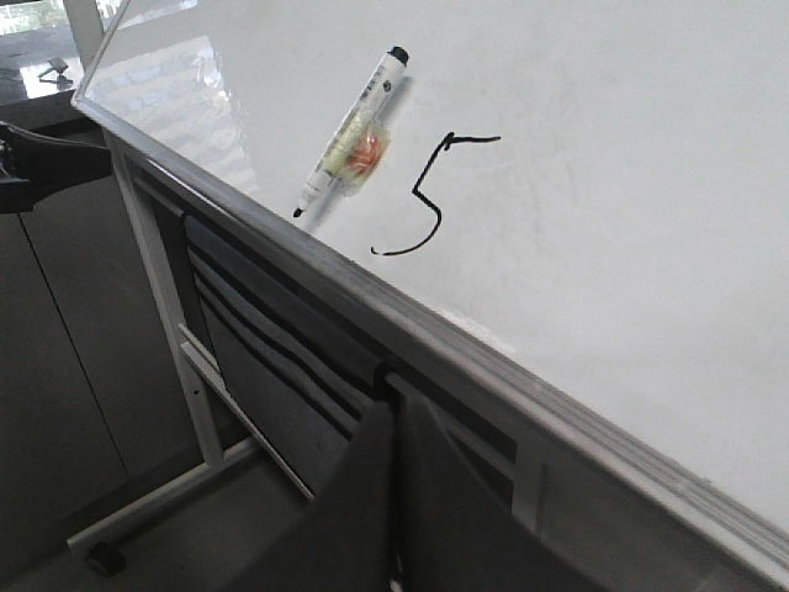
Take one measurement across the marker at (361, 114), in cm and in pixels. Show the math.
True size ~ 13.0 cm
Endpoints: (298, 216), (403, 49)
Size in the image = sqrt((403 - 298)**2 + (216 - 49)**2) = 197 px
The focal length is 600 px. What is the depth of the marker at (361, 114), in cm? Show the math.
Distance from the camera = focal length * true size / size in the image = 600 * 13.0 / 197 = 39.6 cm
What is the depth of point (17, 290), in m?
0.94
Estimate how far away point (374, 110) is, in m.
0.40
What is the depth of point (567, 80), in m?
0.33
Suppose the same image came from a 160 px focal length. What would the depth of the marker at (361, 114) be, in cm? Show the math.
Distance from the camera = focal length * true size / size in the image = 160 * 13.0 / 197 = 10.6 cm
